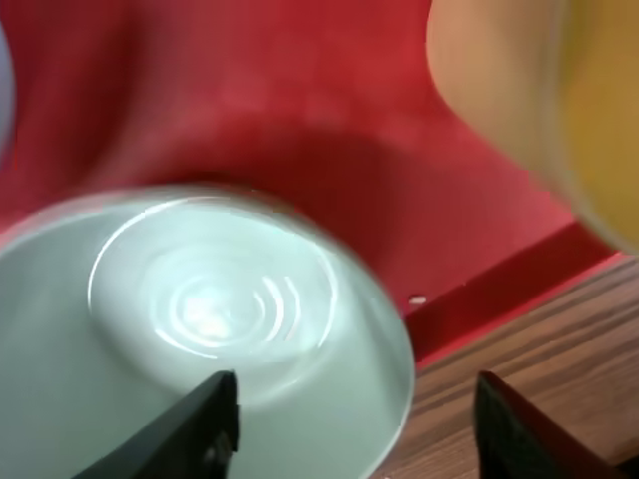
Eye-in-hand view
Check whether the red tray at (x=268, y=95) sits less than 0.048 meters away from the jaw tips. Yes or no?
No
